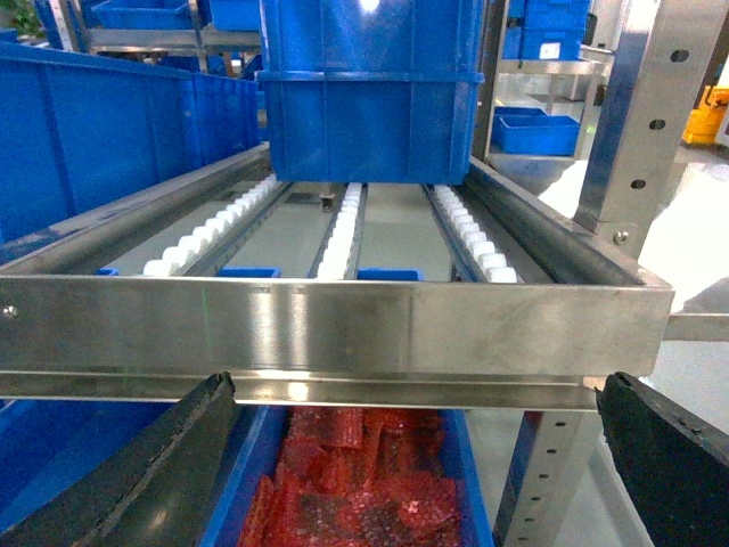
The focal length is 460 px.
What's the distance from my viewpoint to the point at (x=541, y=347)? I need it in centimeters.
Estimated at 31.2 centimeters.
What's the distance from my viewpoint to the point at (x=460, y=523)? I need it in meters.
Somewhere near 0.659 meters.
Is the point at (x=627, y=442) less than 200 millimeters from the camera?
Yes.
